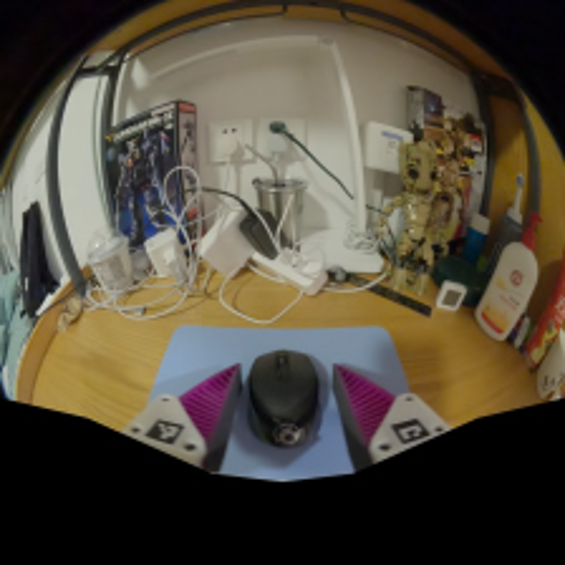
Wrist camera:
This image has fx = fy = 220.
Input: How far away from the viewer does the spot at (276, 359) sit?
Output: approx. 6.9 in
Input: How much distance lies between the spot at (213, 261) and the spot at (248, 366), point to point?
Output: approx. 6.2 in
Input: I'd like the distance from the camera to the spot at (213, 261).
Output: approx. 11.8 in
Input: whether the spot at (165, 329) is farther from the viewer than the spot at (248, 366)
Output: yep
Input: Please report the distance between the lens and the spot at (213, 303).
Output: approx. 11.5 in
Input: Depth of the spot at (276, 422) from the viewer?
Output: approx. 5.1 in
Input: How far does the camera sit from the spot at (218, 346)?
Output: approx. 9.2 in
Input: How much distance lies between the spot at (213, 303) and the spot at (165, 329), point to point?
Output: approx. 3.0 in
